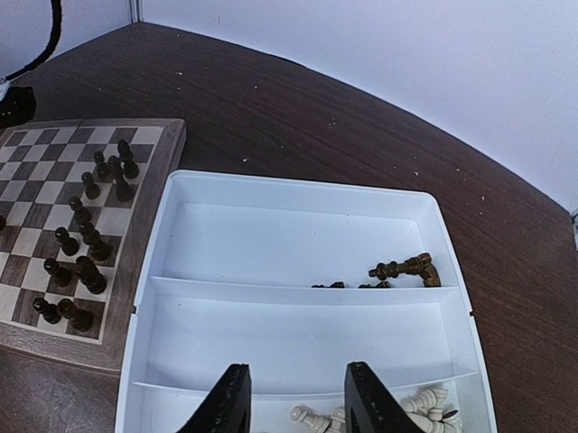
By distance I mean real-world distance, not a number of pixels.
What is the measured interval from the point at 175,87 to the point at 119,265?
33.1 centimetres

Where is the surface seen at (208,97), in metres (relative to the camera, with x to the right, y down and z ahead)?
(-0.128, -0.175, 0.426)

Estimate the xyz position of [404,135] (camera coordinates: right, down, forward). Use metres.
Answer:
(0.173, -0.122, 0.446)

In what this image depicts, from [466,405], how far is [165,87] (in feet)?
1.83

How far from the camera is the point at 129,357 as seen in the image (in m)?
0.16

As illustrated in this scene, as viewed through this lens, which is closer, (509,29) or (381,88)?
(509,29)

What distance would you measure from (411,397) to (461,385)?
5.0 cm

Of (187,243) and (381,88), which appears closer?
(187,243)

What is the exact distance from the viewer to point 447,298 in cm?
25.4

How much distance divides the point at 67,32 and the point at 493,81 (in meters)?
0.93

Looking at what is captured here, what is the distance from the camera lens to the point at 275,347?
0.22 metres

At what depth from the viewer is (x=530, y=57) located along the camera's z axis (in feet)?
1.13

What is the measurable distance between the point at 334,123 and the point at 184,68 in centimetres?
29.0

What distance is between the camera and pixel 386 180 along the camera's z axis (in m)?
0.37

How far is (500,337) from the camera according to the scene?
25.3cm

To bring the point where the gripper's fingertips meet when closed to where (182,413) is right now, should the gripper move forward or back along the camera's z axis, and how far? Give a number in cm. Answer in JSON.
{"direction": "forward", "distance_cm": 8.3}

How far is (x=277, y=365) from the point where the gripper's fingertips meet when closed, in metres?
0.14

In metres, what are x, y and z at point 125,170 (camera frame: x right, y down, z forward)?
(-0.166, -0.043, 0.270)

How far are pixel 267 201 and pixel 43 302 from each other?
0.718ft

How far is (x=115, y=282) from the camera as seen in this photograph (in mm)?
210

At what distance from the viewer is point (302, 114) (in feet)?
1.42

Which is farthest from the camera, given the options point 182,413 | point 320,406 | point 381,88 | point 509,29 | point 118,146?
point 381,88

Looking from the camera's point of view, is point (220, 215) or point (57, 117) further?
point (57, 117)

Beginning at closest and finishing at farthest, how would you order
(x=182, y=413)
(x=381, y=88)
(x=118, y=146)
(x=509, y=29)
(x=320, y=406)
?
(x=182, y=413) < (x=320, y=406) < (x=118, y=146) < (x=509, y=29) < (x=381, y=88)

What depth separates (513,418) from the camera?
19.7cm

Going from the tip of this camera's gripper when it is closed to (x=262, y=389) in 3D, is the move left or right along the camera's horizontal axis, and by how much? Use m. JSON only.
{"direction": "left", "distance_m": 0.024}

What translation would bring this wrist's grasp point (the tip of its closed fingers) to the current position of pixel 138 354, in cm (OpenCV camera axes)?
(-10.9, 4.3, 8.6)
